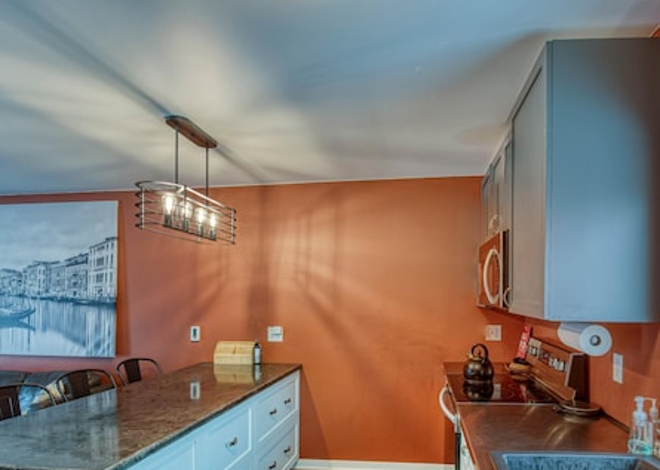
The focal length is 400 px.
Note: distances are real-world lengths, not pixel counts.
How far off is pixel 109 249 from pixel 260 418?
2091 millimetres

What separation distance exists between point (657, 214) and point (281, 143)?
6.23 ft

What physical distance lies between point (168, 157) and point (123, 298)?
145cm

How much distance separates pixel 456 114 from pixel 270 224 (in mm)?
1829

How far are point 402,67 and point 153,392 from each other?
2.09m

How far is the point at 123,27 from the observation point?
58.2 inches

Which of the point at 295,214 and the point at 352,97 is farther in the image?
the point at 295,214

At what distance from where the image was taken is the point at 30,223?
12.4 ft

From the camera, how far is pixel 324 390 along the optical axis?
307 cm

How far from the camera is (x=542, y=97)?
1389 millimetres

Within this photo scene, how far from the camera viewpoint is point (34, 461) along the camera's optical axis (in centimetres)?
134

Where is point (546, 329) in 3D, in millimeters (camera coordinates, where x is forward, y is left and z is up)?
(2302, -1365, -596)

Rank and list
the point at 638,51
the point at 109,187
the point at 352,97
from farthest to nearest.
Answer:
the point at 109,187 > the point at 352,97 > the point at 638,51

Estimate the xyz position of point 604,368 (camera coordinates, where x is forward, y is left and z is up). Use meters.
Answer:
(1.55, -1.20, -0.58)

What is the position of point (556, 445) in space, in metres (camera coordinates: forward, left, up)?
(1.22, -0.78, -0.72)

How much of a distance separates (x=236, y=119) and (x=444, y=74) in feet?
3.47

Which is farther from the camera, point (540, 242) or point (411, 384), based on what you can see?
point (411, 384)

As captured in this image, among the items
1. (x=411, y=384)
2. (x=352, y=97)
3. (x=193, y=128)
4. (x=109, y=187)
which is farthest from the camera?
(x=109, y=187)

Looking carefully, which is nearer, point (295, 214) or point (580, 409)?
point (580, 409)

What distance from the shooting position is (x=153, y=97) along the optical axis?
194 cm

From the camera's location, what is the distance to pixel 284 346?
10.5 feet

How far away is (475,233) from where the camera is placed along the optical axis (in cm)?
294

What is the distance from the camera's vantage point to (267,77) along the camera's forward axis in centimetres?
175
